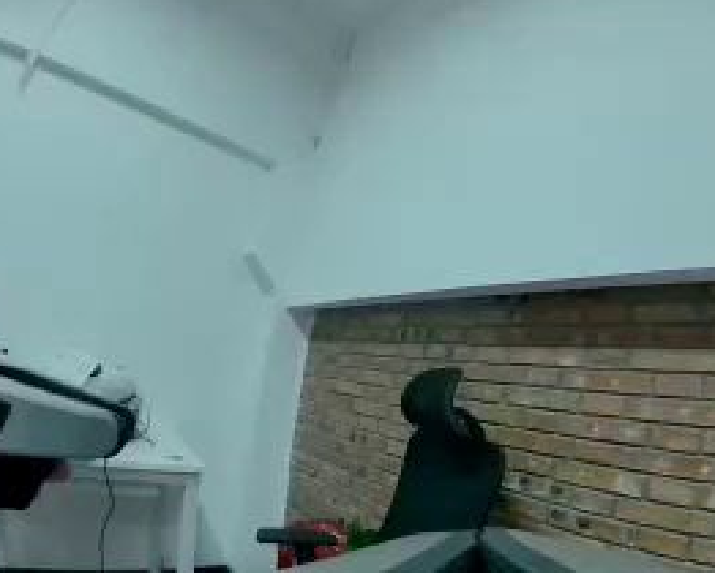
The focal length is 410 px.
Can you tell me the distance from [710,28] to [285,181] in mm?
1988

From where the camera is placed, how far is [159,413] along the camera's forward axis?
1.79m

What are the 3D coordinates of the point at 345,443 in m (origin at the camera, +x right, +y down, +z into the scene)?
(-0.069, 0.633, 1.644)

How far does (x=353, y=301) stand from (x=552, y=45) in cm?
117.5

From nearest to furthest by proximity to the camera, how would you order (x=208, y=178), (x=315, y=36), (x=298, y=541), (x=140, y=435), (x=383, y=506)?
(x=298, y=541) < (x=383, y=506) < (x=140, y=435) < (x=208, y=178) < (x=315, y=36)

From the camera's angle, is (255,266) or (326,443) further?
(255,266)

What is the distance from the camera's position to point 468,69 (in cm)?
150.0

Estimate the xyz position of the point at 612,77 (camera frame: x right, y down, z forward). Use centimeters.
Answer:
(65.8, -60.1, 93.4)

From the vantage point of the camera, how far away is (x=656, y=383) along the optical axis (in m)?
0.75

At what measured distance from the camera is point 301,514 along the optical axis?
1777mm

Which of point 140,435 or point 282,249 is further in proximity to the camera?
point 282,249

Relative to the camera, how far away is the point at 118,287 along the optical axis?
1794 mm

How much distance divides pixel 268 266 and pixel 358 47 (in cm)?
153.9

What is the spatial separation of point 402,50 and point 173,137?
1.20 m

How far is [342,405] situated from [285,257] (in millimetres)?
849

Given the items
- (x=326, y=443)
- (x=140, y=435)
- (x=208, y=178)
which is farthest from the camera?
(x=208, y=178)

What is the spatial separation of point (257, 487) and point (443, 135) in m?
1.77

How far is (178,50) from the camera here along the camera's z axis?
2048 millimetres

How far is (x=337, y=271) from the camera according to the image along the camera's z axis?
1.78m

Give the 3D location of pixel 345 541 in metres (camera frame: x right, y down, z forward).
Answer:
(-0.081, 0.860, 1.287)

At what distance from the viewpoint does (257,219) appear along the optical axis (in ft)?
7.12

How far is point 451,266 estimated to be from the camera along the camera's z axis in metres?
1.22

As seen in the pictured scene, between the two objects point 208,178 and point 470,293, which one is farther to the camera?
point 208,178
